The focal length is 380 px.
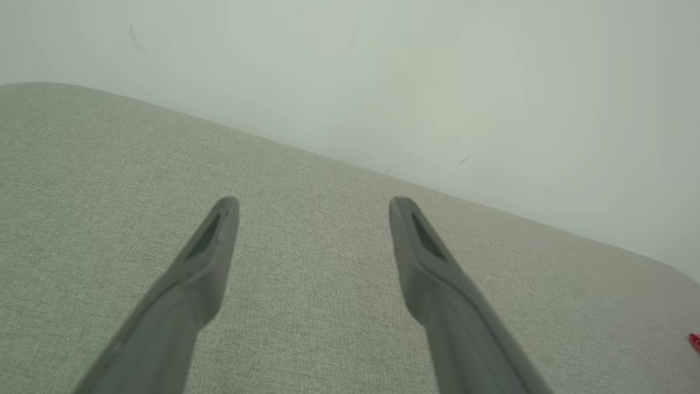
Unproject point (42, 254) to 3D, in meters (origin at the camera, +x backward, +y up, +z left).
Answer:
(-0.224, -0.038, 0.196)

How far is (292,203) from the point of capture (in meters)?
0.357

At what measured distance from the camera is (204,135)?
40.9 cm

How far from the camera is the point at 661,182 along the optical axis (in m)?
0.739

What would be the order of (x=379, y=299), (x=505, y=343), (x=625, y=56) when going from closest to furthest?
(x=505, y=343) < (x=379, y=299) < (x=625, y=56)

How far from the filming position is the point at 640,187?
742 mm

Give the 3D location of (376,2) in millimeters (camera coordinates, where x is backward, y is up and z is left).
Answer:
(-528, 276, -37)

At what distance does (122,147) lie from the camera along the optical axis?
0.334 meters

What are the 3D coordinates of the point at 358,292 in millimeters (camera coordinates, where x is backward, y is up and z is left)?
(-298, -73, -6)

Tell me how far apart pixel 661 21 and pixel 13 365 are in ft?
2.697

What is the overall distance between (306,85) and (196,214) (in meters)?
0.351

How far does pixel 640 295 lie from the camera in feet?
1.621

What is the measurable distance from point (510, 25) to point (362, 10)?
0.218 m

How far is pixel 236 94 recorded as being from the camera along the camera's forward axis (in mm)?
586

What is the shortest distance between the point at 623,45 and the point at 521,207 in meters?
0.308

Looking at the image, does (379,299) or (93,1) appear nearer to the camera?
(379,299)

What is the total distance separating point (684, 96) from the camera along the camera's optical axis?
2.123 feet

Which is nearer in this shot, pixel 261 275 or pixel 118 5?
pixel 261 275

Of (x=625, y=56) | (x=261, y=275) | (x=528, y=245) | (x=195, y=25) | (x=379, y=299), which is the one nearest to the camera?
(x=261, y=275)

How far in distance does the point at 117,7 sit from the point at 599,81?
2.454 ft

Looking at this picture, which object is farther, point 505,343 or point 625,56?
point 625,56

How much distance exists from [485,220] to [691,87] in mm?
459

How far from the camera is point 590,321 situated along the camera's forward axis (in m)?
0.394
